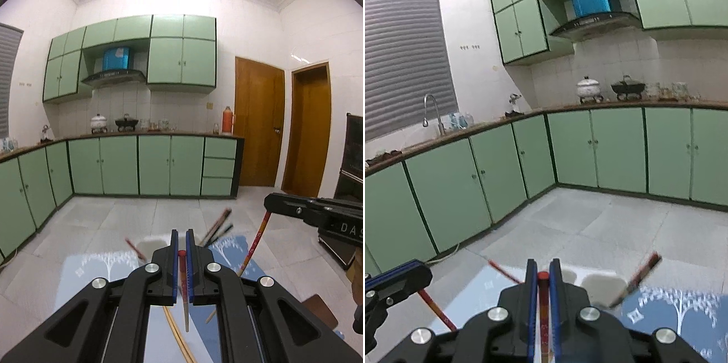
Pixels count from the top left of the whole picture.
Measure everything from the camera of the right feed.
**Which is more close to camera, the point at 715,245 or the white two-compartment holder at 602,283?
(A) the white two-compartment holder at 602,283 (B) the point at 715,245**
A

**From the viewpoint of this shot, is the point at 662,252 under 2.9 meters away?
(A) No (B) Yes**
B

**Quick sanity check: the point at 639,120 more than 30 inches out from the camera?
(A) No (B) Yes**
B

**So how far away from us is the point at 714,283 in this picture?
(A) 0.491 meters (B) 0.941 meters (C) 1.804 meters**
B

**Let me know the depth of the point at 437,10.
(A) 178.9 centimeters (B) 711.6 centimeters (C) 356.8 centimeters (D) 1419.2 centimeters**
A

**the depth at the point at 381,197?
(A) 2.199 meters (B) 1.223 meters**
B

